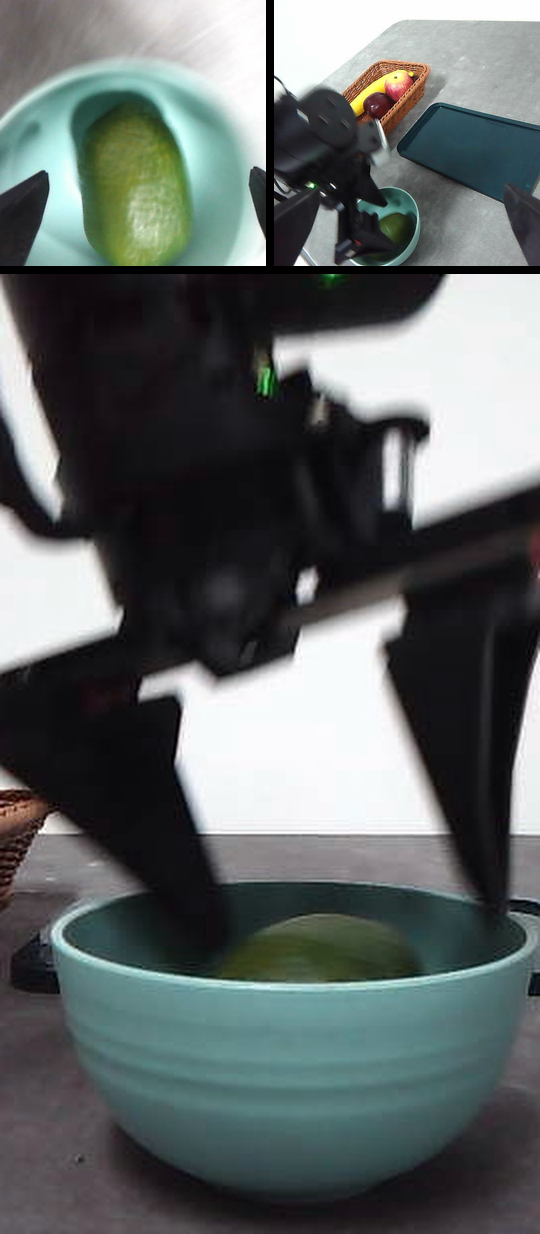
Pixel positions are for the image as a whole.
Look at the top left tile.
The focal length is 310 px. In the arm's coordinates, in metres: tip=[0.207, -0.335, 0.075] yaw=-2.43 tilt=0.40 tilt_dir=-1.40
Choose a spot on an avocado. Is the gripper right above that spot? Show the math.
Avocado: pixel (135, 188)
Where the gripper would land: (143, 166)
Gap right in the picture ≈ -0.004 m
Gap up in the picture ≈ -0.011 m
Picture right, in the arm's axes = (cos(yaw), sin(yaw)) = (cos(-2.43), sin(-2.43)) = (-0.757, -0.653)
Picture up, in the arm's axes = (-sin(yaw), cos(yaw)) = (0.653, -0.757)
Move = gap right · picture right + gap up · picture up = -0.004 · (-0.757, -0.653) + (-0.011) · (0.653, -0.757) = (-0.004, 0.011) m
Goal = tip + move = (0.207, -0.335) + (-0.004, 0.011) = (0.203, -0.324) m
Length of the move = √((-0.004)² + 0.011²) = 0.012 m
Lined up (within 0.02 m)? 0.012 < 0.02, so yes
